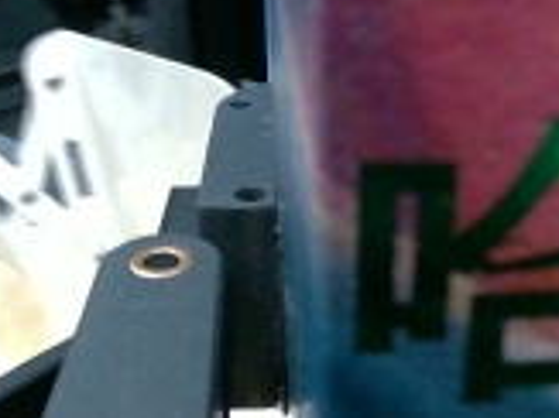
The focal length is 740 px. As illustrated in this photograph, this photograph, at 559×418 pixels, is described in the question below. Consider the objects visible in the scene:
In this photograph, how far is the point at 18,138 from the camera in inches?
76.16

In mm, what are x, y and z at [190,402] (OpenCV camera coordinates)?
(-7, 15, 59)

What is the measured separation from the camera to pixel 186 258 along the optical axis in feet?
0.251

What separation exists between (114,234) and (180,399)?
1.175 ft

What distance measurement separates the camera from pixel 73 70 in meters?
0.354

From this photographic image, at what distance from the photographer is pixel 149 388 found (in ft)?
0.197

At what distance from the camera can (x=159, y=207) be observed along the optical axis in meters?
0.366

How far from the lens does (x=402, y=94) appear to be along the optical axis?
0.134ft

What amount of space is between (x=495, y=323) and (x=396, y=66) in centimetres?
1.8

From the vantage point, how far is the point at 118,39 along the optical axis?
6.721 ft

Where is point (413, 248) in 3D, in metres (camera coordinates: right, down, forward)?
(0.008, 0.002, 0.045)

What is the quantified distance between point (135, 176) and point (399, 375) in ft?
1.082

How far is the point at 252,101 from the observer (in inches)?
4.40

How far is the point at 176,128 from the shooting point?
321 mm

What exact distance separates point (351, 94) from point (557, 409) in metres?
0.027

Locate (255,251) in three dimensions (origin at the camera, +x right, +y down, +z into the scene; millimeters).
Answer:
(-3, 5, 87)
